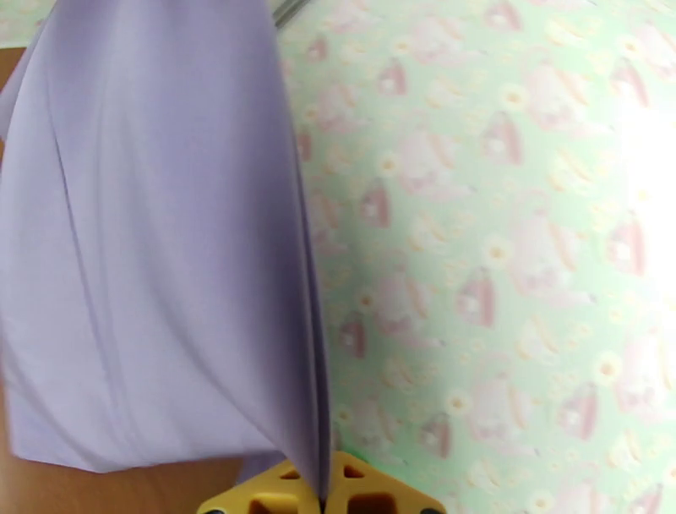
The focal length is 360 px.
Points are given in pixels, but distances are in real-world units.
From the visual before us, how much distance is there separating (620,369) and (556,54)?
36.9cm

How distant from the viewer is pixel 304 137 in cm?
56.7

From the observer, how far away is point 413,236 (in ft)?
1.465

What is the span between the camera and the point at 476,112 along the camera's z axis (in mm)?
371

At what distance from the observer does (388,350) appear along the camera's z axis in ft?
1.577

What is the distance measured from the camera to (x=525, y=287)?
0.353 metres

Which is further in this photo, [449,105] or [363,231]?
[363,231]

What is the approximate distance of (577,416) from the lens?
30.4 cm

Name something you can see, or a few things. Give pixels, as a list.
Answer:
- pale lavender garment (153, 236)

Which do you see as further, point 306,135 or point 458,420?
point 306,135

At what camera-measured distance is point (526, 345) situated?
35.2 cm

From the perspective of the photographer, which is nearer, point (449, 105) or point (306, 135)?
point (449, 105)

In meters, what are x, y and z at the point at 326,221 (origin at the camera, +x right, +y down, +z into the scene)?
(-0.007, -0.089, 0.546)

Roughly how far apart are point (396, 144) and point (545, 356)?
32.8 cm

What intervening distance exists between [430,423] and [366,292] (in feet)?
0.673

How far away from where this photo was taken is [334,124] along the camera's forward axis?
0.524 metres

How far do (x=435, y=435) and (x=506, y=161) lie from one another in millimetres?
360

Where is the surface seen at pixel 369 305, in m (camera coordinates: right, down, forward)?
(0.053, 0.036, 0.499)
